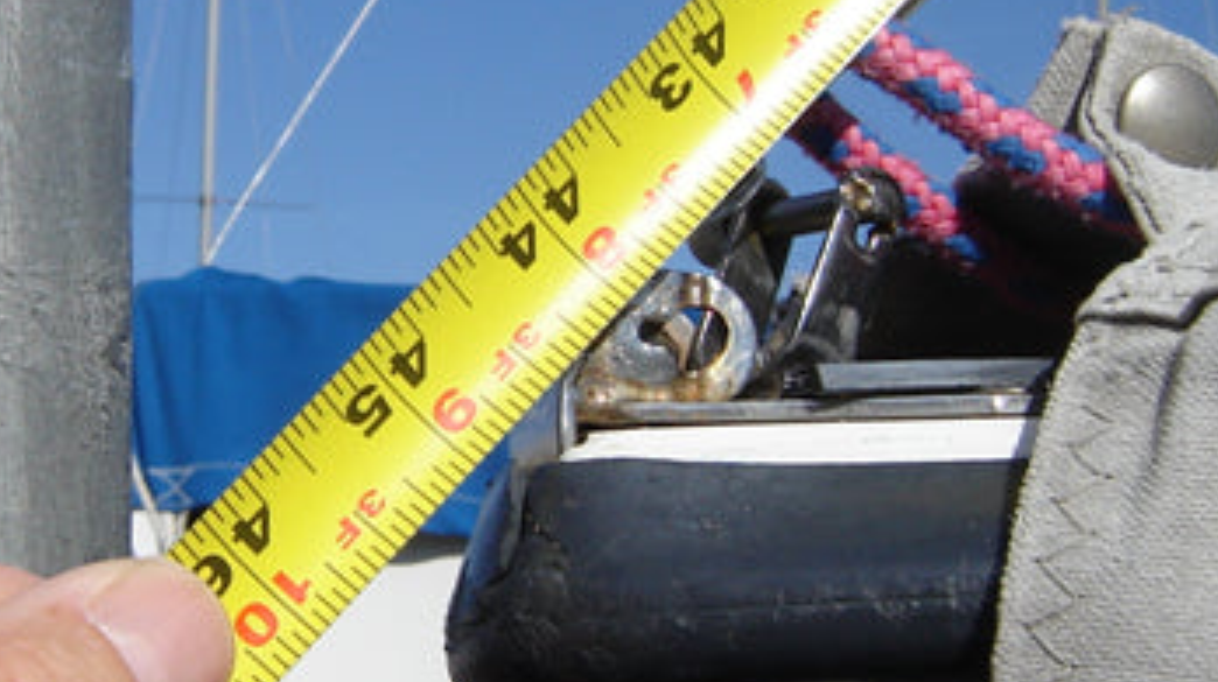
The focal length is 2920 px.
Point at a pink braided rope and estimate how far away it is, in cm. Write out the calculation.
Pixel: (985, 120)
Edges: (869, 43), (1111, 204)
Size in pixels = √((1111 - 869)² + (204 - 43)²) = 291 px
Actual size ≈ 3.5 cm
Distance from the camera = focal length · actual size / size in pixels = 2920 · 3.5 / 291 = 35.1 cm
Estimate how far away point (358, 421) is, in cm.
34.9
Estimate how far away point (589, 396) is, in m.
0.329
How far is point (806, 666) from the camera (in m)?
0.292
